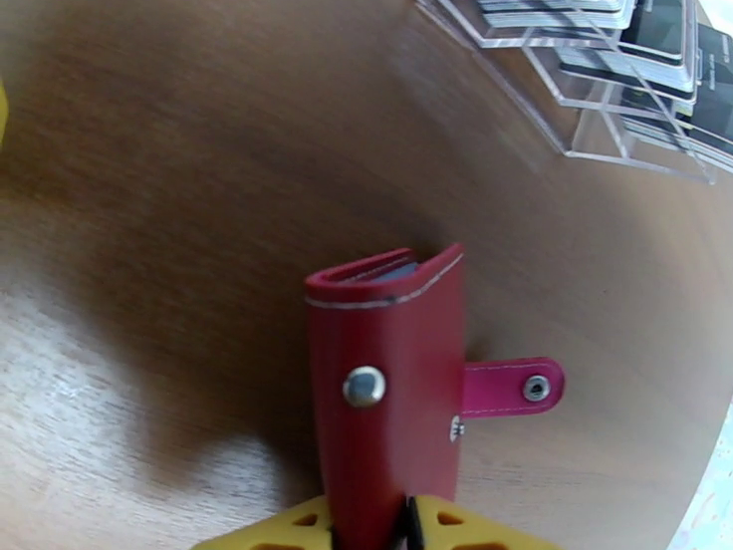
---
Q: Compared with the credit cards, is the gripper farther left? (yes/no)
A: yes
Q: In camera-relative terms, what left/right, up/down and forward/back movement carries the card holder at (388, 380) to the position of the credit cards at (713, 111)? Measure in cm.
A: right: 12.8cm, up: 8.5cm, forward: 4.6cm
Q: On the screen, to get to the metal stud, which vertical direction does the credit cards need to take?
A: down
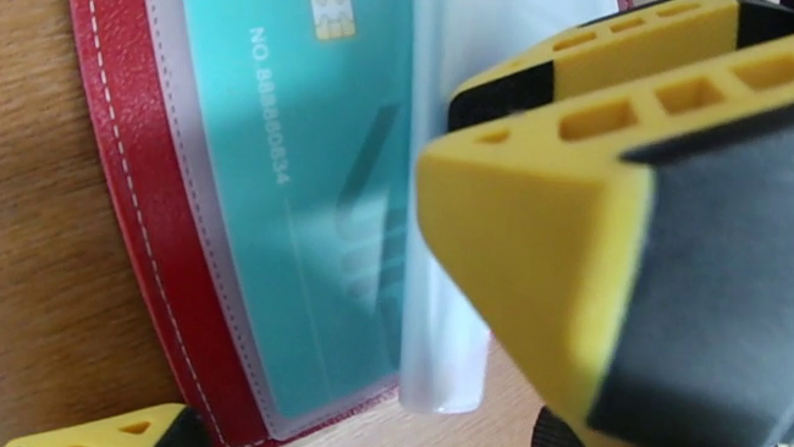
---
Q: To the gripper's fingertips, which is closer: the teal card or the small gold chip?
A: the teal card
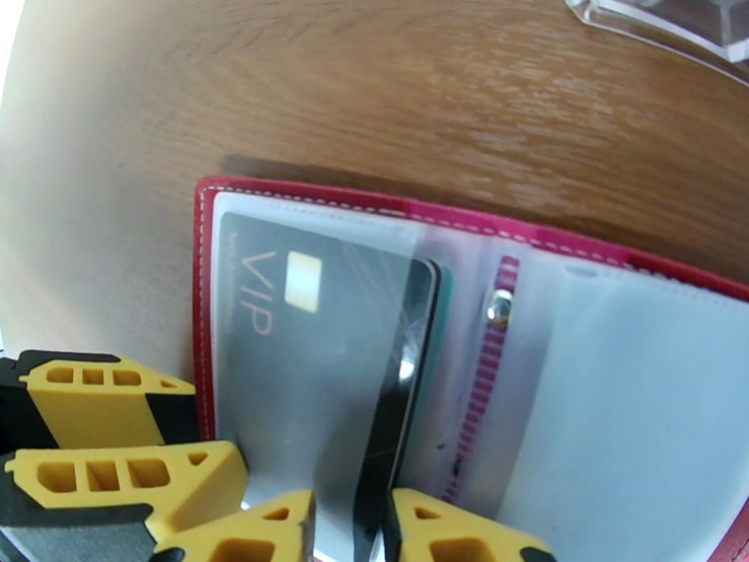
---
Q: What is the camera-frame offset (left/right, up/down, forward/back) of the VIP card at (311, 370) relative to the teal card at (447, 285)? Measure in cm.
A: left: 2.7cm, down: 1.9cm, forward: 1.4cm
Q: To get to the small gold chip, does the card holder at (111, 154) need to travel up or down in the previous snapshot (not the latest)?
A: up
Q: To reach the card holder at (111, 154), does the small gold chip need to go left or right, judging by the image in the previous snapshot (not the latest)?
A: left
